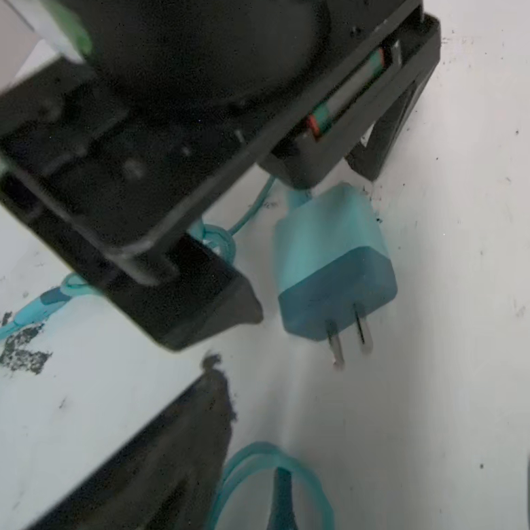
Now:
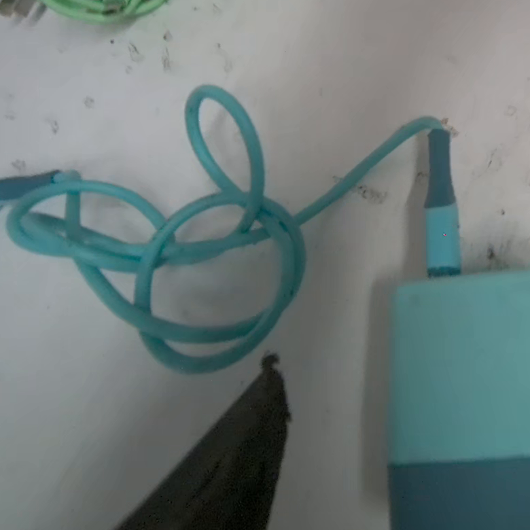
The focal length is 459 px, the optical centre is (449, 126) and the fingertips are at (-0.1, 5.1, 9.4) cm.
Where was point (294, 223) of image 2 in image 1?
[228, 229]
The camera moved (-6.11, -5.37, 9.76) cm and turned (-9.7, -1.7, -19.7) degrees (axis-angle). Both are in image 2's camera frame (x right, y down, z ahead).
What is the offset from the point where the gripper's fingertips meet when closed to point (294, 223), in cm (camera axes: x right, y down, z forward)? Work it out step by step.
Same point in image 1: (228, 229)
Lens distortion: small
Corrected for the turn = (228, 229) rotated by (9.7, 1.7, 19.7) degrees = (238, 75)
Parallax in y = 75 - 223 = -148 px
Pixels from centre = 75 - 126 = -51 px
Depth = (focal length * move down - pixels from centre * move ahead) / parallax = (459 * (-5.37) - (-51) * 9.76) / (-148) = (-2464.83 - (-497.76)) / (-148) = -1967.07 / (-148) = 13.3 cm
Right of the camera: about -4.5 cm
Down from the camera: about 2.6 cm
From the fingertips = (right, down, depth) - fingertips = (-4.5, 2.6, 13.3) - (-0.1, 5.1, 9.4) = (-4.4, -2.5, 3.9) cm
Between the fingers? no
